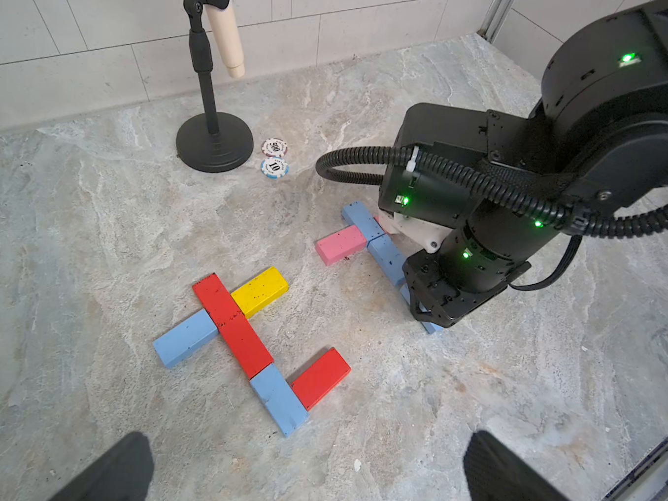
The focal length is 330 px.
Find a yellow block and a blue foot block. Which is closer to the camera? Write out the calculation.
Yellow block: pixel (265, 288), depth ≈ 37.9 cm
Blue foot block: pixel (357, 217), depth ≈ 44.5 cm
Compare the depths: 37.9 < 44.5
Closer to the camera: yellow block
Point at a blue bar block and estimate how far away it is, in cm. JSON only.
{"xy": [387, 255], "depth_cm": 41.9}
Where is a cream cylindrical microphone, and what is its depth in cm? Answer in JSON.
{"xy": [222, 21], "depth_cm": 39.8}
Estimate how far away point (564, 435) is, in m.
0.339
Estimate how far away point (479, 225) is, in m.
0.248
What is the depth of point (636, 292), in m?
0.444
